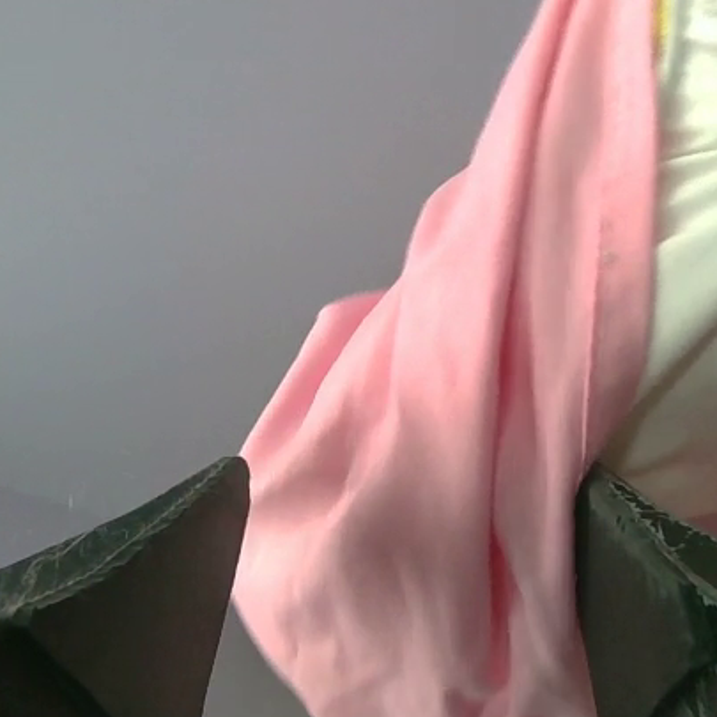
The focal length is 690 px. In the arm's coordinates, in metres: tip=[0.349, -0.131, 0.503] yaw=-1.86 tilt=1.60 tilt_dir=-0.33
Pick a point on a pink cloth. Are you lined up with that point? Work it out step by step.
Pink cloth: pixel (447, 404)
Where the gripper would land if lowered vertically: (404, 468)
Gap right in the picture: about 0.026 m
Gap up in the picture: about -0.004 m
Picture right, in the arm's axes = (cos(yaw), sin(yaw)) = (cos(-1.86), sin(-1.86)) = (-0.285, -0.958)
Picture up, in the arm's axes = (-sin(yaw), cos(yaw)) = (0.958, -0.285)
Move = gap right * picture right + gap up * picture up = 0.026 * (-0.285, -0.958) + (-0.004) * (0.958, -0.285) = (-0.011, -0.024) m
Target = tip + move = (0.349, -0.131) + (-0.011, -0.024) = (0.338, -0.155) m
Length of the move = sqrt((-0.011)^2 + (-0.024)^2) = 0.026 m
Lined up (within 0.02 m)? 0.026 >= 0.02, so no
